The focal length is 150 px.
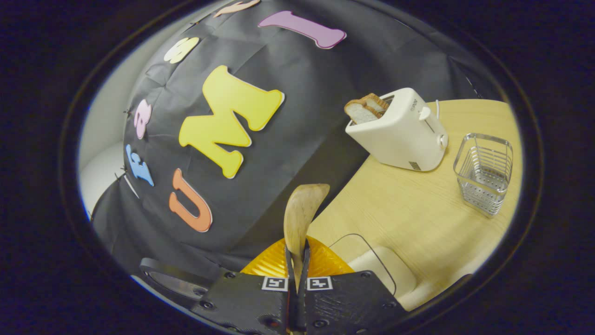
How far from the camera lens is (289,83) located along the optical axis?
360 mm

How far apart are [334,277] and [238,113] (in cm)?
49.8

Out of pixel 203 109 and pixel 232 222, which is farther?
pixel 232 222

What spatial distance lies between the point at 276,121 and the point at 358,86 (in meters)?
0.286

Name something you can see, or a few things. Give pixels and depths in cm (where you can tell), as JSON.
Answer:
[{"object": "table", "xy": [409, 209], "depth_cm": 25.0}, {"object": "chopstick holder", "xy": [483, 172]}, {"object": "glass rice container", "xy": [379, 265]}, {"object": "toaster", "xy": [399, 132], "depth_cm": 22.5}, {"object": "wooden spoon", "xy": [300, 215]}]

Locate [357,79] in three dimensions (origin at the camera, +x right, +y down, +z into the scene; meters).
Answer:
(0.191, -0.360, 0.344)

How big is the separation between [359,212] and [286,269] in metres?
0.344

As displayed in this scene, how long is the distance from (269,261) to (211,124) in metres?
0.509

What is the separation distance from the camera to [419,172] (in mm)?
274

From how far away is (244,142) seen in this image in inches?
17.82

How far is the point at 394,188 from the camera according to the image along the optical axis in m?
0.320

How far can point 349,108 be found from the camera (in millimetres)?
335

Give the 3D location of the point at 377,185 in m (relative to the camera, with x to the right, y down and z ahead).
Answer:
(0.226, 0.012, 0.378)

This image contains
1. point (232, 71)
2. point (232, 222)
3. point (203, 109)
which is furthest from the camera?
point (232, 222)

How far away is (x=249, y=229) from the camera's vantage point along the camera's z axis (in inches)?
23.96

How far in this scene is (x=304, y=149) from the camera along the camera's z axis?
455 mm

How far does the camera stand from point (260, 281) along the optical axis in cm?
6.4

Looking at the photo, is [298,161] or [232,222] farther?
[232,222]
